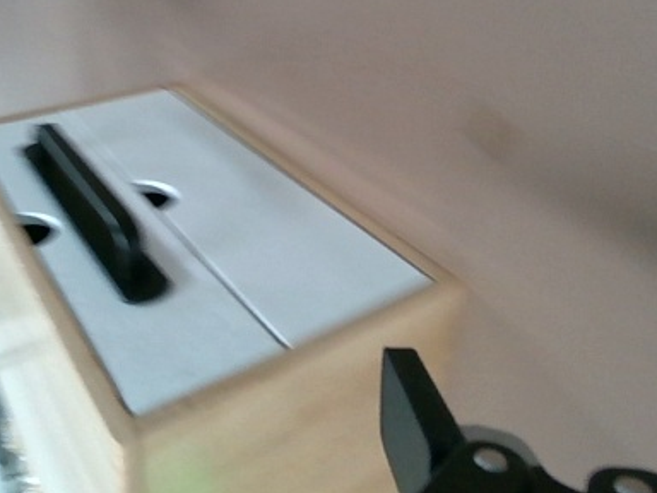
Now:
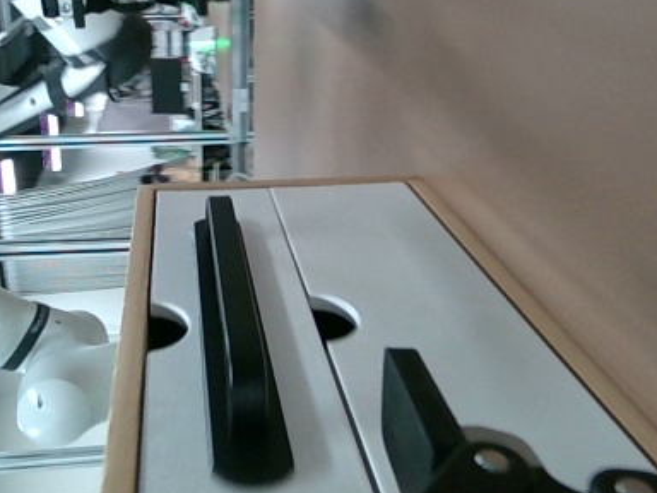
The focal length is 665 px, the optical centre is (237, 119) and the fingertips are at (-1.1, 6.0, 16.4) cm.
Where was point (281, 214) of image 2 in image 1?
[88, 129]
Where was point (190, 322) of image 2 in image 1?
[57, 221]
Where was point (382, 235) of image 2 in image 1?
[165, 131]
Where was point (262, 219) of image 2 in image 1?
[74, 135]
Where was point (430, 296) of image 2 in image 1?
[215, 167]
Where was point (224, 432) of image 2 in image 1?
[123, 276]
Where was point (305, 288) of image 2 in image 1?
[129, 178]
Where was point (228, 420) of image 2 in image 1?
[125, 268]
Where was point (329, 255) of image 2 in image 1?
[136, 152]
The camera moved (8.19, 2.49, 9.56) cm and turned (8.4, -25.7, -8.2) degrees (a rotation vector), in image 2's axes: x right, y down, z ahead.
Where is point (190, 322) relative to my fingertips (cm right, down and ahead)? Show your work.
Same point in image 1: (57, 221)
Lens distortion: small
Without the rotation = (57, 221) rotated by (-8.4, 25.7, 8.2) degrees = (339, 316)
Disparity in x = 339 - 190 = 149 px
Pixels from centre = 339 - 237 = 102 px
Depth = (focal length * move right - pixels from centre * move ahead) / disparity = (665 * 8.19 - 102 * 9.56) / 149 = (5446.35 - 975.12) / 149 = 4471.23 / 149 = 30.0 cm
Right of the camera = (x - centre x) * depth / focal length = (190 - 237) * 30.0 / 665 = -2.1 cm
Down from the camera = (y - centre y) * depth / focal length = (322 - 119) * 30.0 / 665 = 9.2 cm
Offset = (right, down, depth) - fingertips = (-2.1, 9.2, 30.0) - (-1.1, 6.0, 16.4) = (-1.0, 3.2, 13.6) cm
Between the fingers? no
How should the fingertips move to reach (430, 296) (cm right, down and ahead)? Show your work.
Same point in image 1: (215, 167)
Lens distortion: small
Without the rotation = (215, 167) rotated by (-8.4, 25.7, 8.2) degrees = (517, 296)
Disparity in x = 517 - 430 = 87 px
Pixels from centre = 517 - 237 = 280 px
Depth = (focal length * move right - pixels from centre * move ahead) / disparity = (665 * 8.19 - 280 * 9.56) / 87 = (5446.35 - 2676.8) / 87 = 2769.55 / 87 = 31.8 cm
Right of the camera: about 9.3 cm
Down from the camera: about 8.6 cm
Offset = (right, down, depth) - fingertips = (9.3, 8.6, 31.8) - (-1.1, 6.0, 16.4) = (10.4, 2.6, 15.4) cm
Between the fingers? no
